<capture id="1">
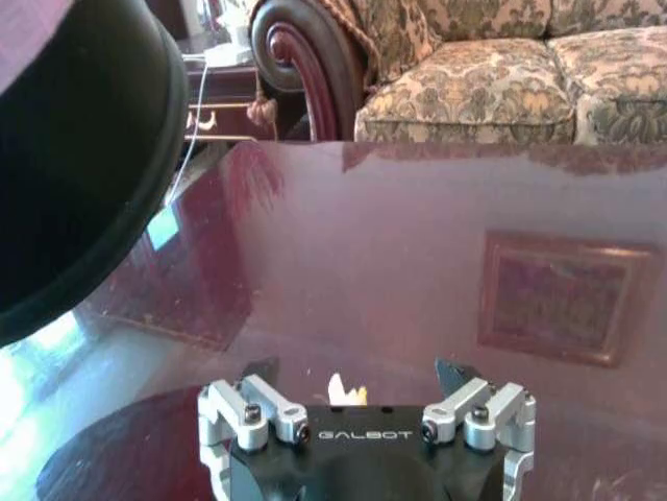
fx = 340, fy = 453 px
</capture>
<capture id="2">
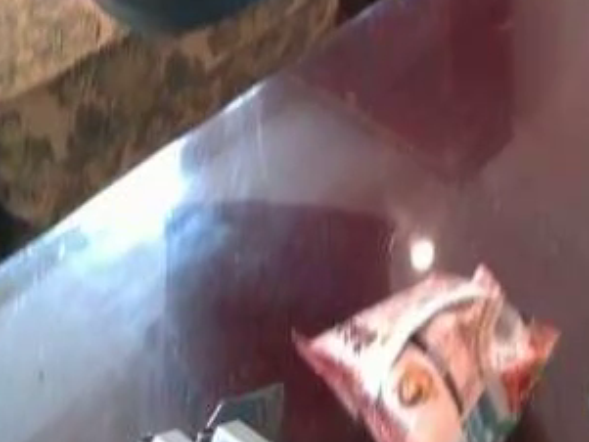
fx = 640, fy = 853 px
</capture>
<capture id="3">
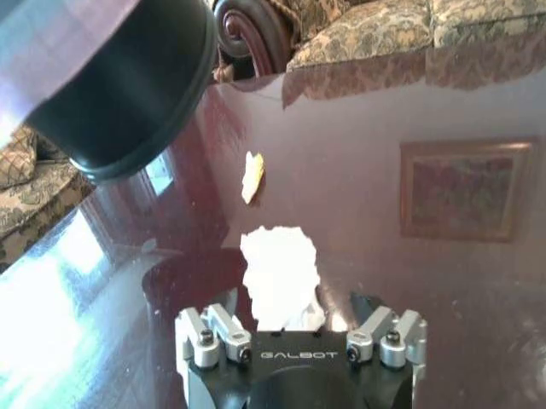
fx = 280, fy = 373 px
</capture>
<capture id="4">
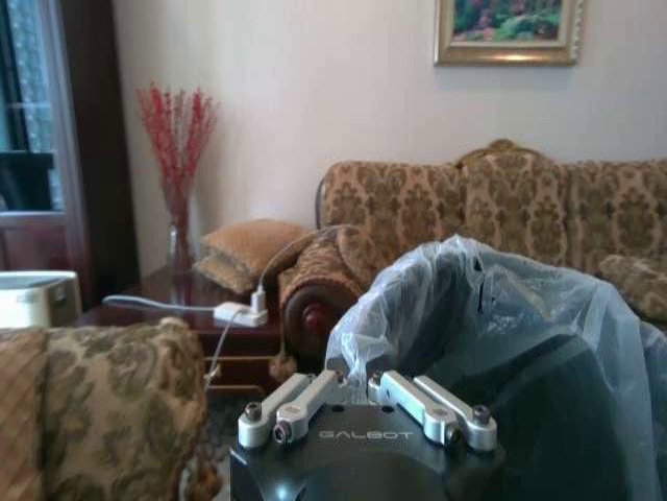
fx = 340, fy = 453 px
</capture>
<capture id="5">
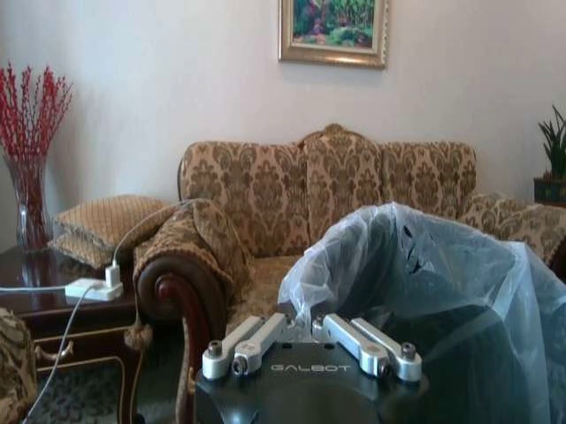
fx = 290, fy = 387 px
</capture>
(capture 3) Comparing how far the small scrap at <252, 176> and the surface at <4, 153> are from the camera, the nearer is the small scrap at <252, 176>.
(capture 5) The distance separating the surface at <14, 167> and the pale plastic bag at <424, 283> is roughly 200 cm.
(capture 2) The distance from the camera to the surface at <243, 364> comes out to 36 cm.
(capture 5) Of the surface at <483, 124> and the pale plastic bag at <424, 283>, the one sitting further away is the surface at <483, 124>.
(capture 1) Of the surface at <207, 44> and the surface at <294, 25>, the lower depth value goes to the surface at <294, 25>.
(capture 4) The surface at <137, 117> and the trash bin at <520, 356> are 229 cm apart.
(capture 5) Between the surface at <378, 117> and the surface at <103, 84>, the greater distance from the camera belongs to the surface at <378, 117>.
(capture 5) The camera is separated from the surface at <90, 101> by 175 cm.
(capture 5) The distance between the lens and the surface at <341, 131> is 207 cm.
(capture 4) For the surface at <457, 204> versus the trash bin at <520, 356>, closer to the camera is the trash bin at <520, 356>.
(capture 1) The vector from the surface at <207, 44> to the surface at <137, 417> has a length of 155 cm.
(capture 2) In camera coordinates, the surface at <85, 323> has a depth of 40 cm.
